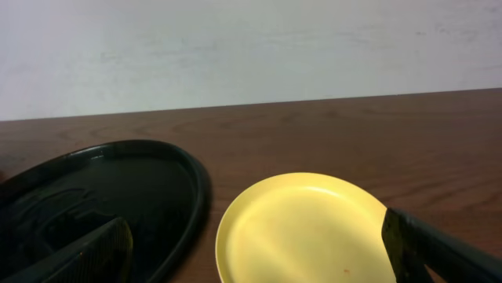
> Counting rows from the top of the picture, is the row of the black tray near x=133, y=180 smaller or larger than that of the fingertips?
The row number is smaller for the black tray near x=133, y=180.
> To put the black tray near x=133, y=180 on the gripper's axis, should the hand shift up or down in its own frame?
For pointing at the black tray near x=133, y=180, the required vertical shift in the gripper's own frame is down.
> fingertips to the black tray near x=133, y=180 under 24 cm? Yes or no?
no
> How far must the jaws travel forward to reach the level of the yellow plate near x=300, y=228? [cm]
14.8 cm ahead.
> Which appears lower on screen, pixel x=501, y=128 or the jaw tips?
In the frame, the jaw tips appear lower than pixel x=501, y=128.
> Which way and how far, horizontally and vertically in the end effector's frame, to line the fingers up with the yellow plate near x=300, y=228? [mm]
It's 58 mm to the right and 138 mm down in the gripper's frame.
